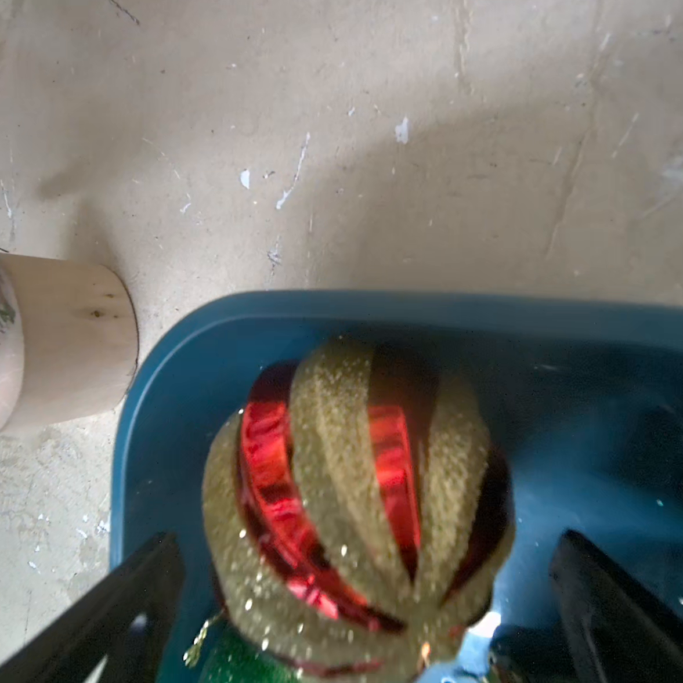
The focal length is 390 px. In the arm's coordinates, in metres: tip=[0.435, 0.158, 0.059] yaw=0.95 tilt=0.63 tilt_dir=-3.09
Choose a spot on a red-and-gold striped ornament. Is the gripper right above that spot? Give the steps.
Red-and-gold striped ornament: at (359, 498)
Spot straight below the gripper: (367, 556)
Gap right in the image: about 0.010 m (measured parallel to the ground, though from here the point appears left of the landing spot)
Gap up in the image: about 0.023 m
Image right, in the arm's axes = (cos(yaw), sin(yaw)) = (cos(0.95), sin(0.95)) = (0.582, 0.813)
Image up, in the arm's axes = (-sin(yaw), cos(yaw)) = (-0.813, 0.582)
Move = gap right * image right + gap up * image up = 0.010 * (0.582, 0.813) + 0.023 * (-0.813, 0.582) = (-0.013, 0.022) m
Goal = tip + move = (0.435, 0.158) + (-0.013, 0.022) = (0.422, 0.180) m
Length of the move = sqrt((-0.013)^2 + 0.022^2) = 0.026 m
Lined up (within 0.02 m)? 0.026 >= 0.02, so no
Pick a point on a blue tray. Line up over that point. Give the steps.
Blue tray: at (472, 324)
Spot straight below the gripper: (367, 556)
Gap right in the image: about 0.029 m
Gap up in the image: about 0.052 m
Image right, in the arm's axes = (cos(yaw), sin(yaw)) = (cos(0.95), sin(0.95)) = (0.582, 0.813)
Image up, in the arm's axes = (-sin(yaw), cos(yaw)) = (-0.813, 0.582)
Move = gap right * image right + gap up * image up = 0.029 * (0.582, 0.813) + 0.052 * (-0.813, 0.582) = (-0.025, 0.054) m
Goal = tip + move = (0.435, 0.158) + (-0.025, 0.054) = (0.410, 0.212) m
Length of the move = sqrt((-0.025)^2 + 0.054^2) = 0.060 m
Lined up before moving (within 0.02 m)? 0.060 >= 0.02, so no
